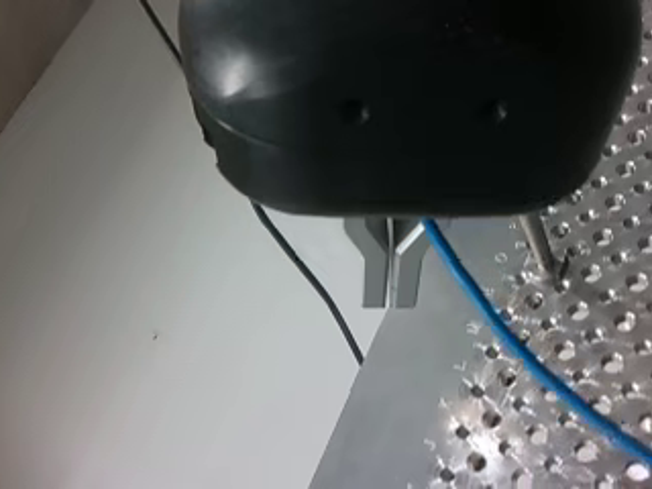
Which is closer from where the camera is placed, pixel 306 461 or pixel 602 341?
pixel 602 341

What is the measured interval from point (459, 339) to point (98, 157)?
1.757 metres

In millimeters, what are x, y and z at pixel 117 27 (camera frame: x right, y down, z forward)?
(-739, -768, 2250)

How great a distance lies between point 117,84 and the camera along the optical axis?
2047mm

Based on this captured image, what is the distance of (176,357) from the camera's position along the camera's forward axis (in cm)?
132.6

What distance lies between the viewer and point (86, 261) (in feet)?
5.360

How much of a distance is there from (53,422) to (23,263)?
0.556m

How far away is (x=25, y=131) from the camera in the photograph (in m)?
2.173

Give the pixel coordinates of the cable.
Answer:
(516,345)

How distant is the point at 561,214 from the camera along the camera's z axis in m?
0.307

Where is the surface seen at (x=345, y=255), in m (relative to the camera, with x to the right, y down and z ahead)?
(0.039, 0.023, 1.256)

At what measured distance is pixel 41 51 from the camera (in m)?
2.333

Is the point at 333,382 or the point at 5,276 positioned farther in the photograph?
the point at 5,276

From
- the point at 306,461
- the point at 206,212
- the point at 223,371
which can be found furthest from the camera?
the point at 206,212

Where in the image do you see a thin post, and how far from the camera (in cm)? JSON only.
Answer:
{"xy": [542, 245], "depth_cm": 27.7}

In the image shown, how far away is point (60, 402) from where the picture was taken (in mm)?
1419

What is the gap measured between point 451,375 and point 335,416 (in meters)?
0.850

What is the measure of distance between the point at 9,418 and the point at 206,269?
59.3cm

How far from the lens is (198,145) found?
166.9 cm

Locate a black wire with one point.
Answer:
(312, 284)
